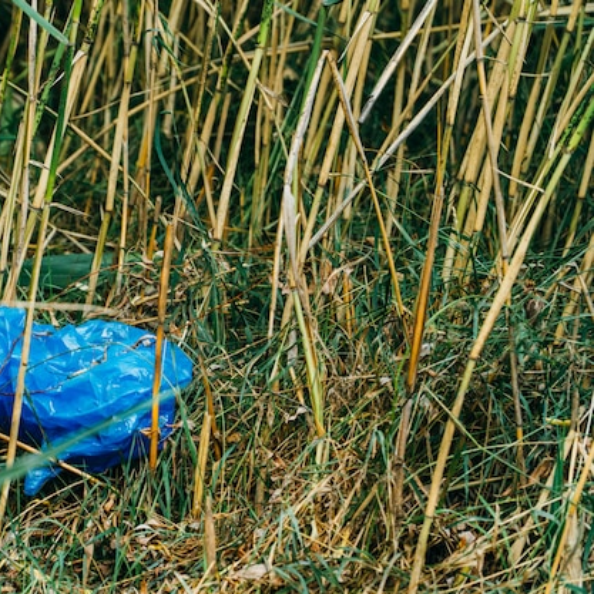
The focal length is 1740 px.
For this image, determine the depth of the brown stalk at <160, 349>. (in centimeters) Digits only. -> 258
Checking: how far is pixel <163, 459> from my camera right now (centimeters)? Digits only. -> 273
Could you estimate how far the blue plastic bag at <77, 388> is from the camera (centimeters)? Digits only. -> 275
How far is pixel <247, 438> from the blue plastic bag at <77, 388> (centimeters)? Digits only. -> 28
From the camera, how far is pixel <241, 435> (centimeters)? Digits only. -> 274
